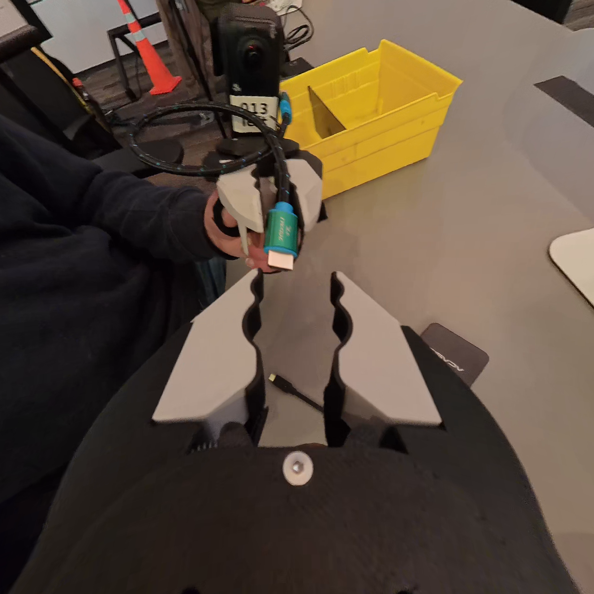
How much further away from here is pixel (332, 394) than pixel (149, 534), in inches? Digits only. 8.6
What distance separates pixel (228, 205) from the camera, in inches? Digits only. 6.3
In this picture, how far from the camera is pixel (411, 382), in inches? Digits only. 2.8
how far away is pixel (261, 264) from the camera in this shot
(in inches) Digits only. 10.1
What's the camera's distance to pixel (575, 431), in inches? Digits only. 8.3
